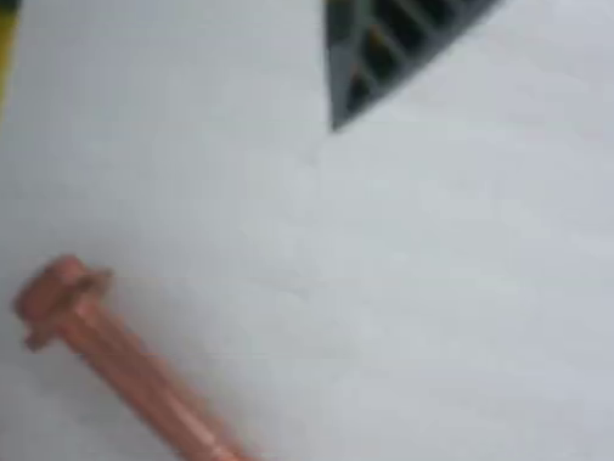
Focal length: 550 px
camera to the point at (395, 131) distance pls
Measure in inches. Answer in JSON.
Answer:
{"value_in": 8.8}
Estimate how far from the lens the point at (446, 80) is. Measure in inches. Answer in JSON.
Answer:
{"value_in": 8.9}
From the camera, how far is the bolt at (155, 395), in inches? Answer in JSON.
Answer:
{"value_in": 7.7}
what depth is the point at (227, 257) at
Measure in inches. Answer in JSON.
Answer:
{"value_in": 8.6}
Quick one: depth of the point at (461, 279), in inches? Answer in JSON.
Answer:
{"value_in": 8.7}
